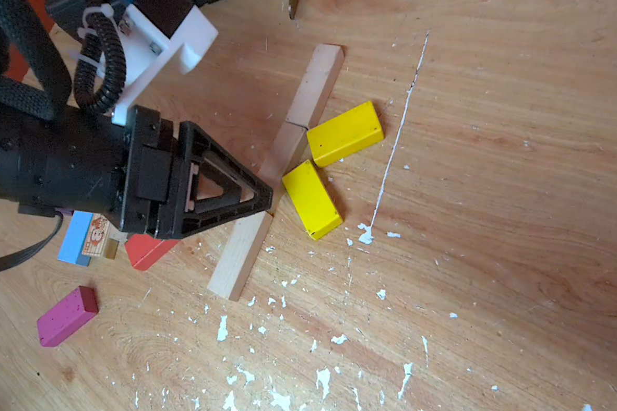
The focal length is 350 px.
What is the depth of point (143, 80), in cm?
20.9
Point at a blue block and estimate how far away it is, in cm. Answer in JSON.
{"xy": [79, 225], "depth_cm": 37.1}
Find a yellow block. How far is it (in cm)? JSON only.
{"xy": [351, 131], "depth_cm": 28.7}
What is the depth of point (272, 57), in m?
0.36
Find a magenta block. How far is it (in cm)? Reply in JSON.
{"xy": [75, 309], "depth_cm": 33.9}
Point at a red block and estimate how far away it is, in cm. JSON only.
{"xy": [145, 249], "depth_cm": 33.0}
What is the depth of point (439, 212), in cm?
26.1
